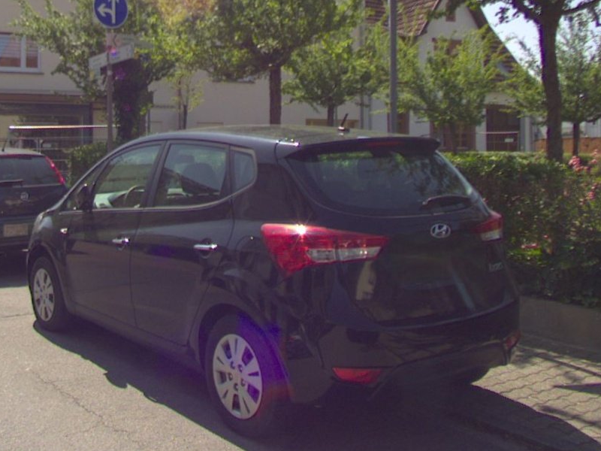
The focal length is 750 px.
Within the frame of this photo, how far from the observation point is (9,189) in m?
8.28

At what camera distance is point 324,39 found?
9255 millimetres

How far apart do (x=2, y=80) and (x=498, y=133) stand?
24.2 m

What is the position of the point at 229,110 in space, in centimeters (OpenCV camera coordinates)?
(-281, -443, 2983)

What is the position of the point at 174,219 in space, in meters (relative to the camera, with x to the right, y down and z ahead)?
(-0.77, -0.03, 4.59)

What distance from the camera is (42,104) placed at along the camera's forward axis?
78.3 ft

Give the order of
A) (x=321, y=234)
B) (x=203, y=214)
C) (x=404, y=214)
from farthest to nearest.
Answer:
(x=404, y=214)
(x=203, y=214)
(x=321, y=234)

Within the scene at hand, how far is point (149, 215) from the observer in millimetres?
4831

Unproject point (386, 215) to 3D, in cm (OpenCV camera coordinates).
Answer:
(49, -7, 473)

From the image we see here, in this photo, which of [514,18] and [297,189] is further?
[514,18]

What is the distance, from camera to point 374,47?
17.9 m

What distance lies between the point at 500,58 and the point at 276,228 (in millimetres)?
18142

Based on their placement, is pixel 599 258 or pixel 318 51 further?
pixel 318 51

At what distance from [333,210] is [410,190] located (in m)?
0.46

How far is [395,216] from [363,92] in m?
12.8

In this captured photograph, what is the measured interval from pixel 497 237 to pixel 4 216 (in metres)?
5.81

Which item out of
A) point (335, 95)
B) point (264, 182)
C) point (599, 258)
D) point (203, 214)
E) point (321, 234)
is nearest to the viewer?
point (321, 234)

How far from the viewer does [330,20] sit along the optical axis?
30.8 feet

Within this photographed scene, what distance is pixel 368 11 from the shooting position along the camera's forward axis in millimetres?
9979

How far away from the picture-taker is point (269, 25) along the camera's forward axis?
10116 mm

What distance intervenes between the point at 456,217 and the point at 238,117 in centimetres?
2649

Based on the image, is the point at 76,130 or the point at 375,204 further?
the point at 76,130

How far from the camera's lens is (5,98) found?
23.1 m
